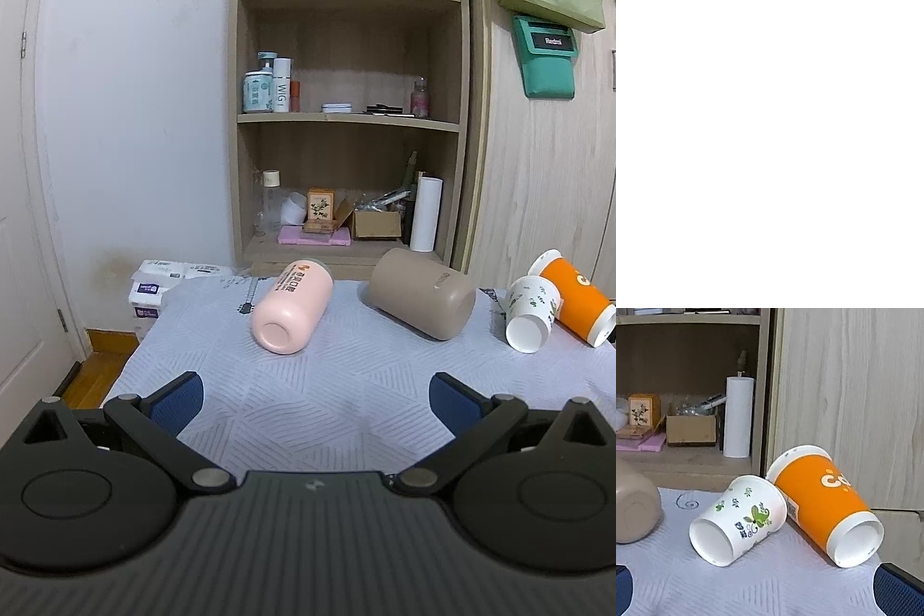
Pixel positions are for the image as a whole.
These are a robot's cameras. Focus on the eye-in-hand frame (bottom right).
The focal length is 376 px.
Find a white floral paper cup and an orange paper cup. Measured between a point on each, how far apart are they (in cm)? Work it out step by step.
White floral paper cup: pixel (738, 519), depth ≈ 33.6 cm
Orange paper cup: pixel (824, 504), depth ≈ 36.4 cm
Gap across the image ≈ 8.4 cm
Depth gap = 36.4 − 33.6 = 2.8 cm
Straight-line distance = √(gap across the image² + depth gap²) = √(8.4² + 2.8²) = 8.9 cm
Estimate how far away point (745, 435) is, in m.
0.822
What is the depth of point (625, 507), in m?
0.344
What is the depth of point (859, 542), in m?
0.352
